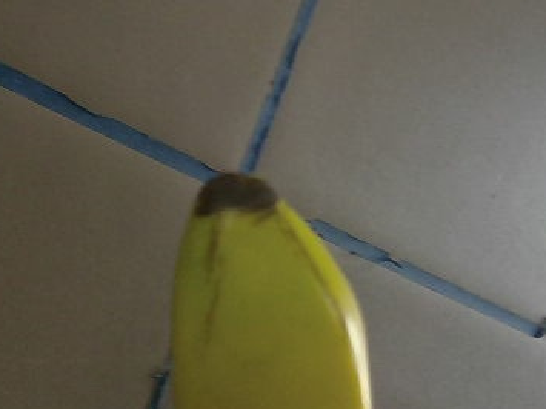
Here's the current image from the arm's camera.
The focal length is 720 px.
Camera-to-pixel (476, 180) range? I'd say 51.4 centimetres.
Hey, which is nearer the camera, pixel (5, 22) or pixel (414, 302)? Should be pixel (5, 22).
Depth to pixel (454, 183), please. 50.3 centimetres from the camera.
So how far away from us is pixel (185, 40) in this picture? Approximately 37.2 centimetres.
